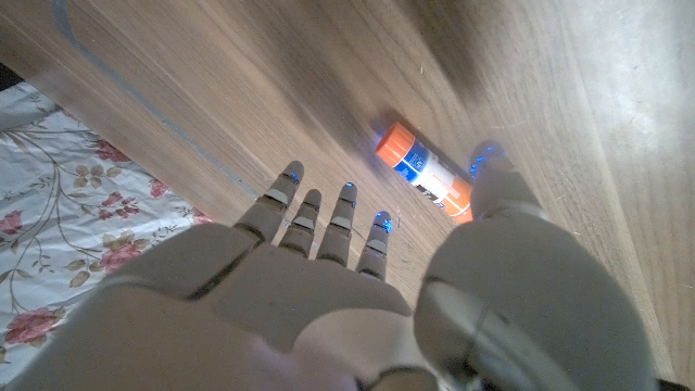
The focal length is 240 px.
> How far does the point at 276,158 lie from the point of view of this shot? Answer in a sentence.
The point at 276,158 appears at a camera distance of 278 mm.
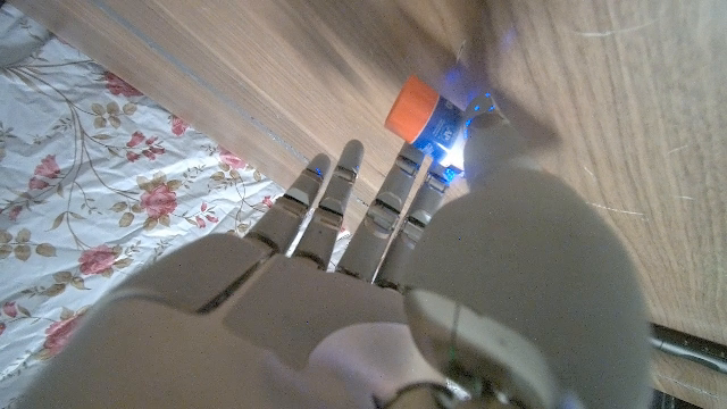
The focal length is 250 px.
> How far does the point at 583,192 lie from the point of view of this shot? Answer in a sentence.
The point at 583,192 appears at a camera distance of 171 mm.
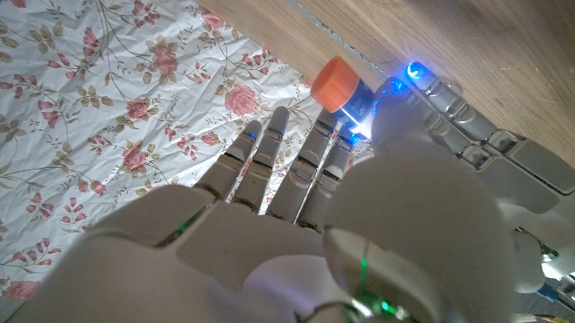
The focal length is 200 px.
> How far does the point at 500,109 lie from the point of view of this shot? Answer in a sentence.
The point at 500,109 appears at a camera distance of 296 mm.
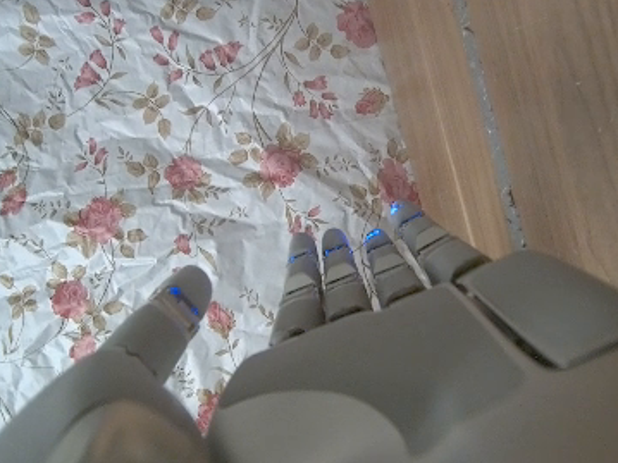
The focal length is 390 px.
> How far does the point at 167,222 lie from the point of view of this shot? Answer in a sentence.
The point at 167,222 appears at a camera distance of 498 mm.
